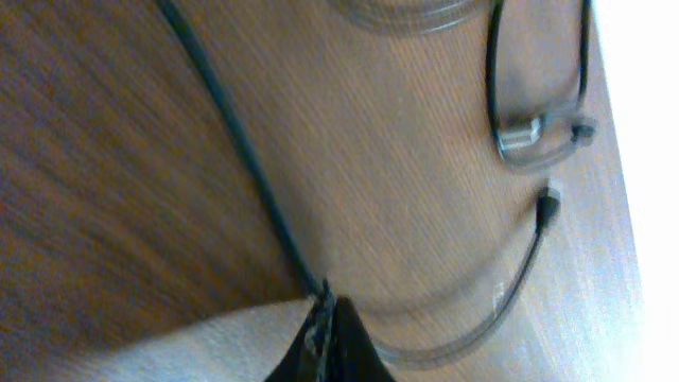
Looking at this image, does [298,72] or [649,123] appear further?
[649,123]

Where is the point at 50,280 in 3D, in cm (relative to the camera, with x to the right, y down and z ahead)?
(-5.7, 1.8, 6.7)

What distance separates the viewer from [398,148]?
118mm

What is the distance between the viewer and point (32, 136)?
0.208 ft

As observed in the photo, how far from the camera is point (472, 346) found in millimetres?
161

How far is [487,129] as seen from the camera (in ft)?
0.482

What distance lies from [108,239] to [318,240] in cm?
5.3

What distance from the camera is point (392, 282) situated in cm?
12.4

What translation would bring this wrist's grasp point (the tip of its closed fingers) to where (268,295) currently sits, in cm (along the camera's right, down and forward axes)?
(-1.9, -0.5, 0.0)

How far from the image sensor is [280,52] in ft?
0.294

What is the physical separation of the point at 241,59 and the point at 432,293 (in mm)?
110

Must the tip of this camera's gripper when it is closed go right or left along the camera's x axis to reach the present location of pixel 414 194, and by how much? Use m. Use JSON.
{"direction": "right", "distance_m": 0.028}

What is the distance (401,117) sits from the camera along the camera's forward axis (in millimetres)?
117

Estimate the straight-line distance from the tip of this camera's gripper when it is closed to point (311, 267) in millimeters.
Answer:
15

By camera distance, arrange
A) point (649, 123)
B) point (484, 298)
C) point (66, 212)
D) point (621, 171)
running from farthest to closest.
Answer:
1. point (621, 171)
2. point (649, 123)
3. point (484, 298)
4. point (66, 212)

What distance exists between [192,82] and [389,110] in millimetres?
61

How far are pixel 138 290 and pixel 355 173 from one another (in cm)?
6.6

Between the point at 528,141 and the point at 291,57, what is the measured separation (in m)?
0.130

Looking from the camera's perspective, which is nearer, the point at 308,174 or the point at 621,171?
the point at 308,174

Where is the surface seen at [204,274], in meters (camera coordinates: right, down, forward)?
(-0.034, 0.020, 0.085)

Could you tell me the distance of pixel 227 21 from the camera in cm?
8.1

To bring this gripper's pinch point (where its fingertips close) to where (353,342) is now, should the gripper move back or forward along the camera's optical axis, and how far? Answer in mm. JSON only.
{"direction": "back", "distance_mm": 28}

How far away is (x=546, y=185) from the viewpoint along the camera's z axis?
18.6 cm

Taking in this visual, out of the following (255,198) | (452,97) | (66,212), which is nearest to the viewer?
(66,212)

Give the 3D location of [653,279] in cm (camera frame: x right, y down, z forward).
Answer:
(29.2, 8.2, 31.8)
